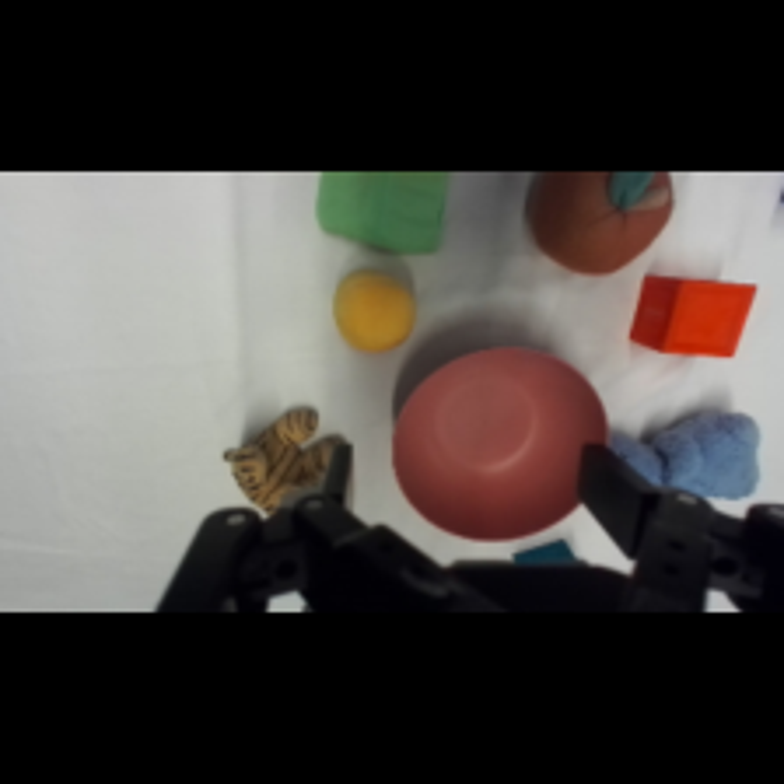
Estimate the camera's range to the pink bowl located at column 491, row 446. Roughly is fine.
Roughly 41cm.
I'm wondering whether the yellow ball located at column 372, row 313 is less wide than 2.9cm. Yes or no?
no
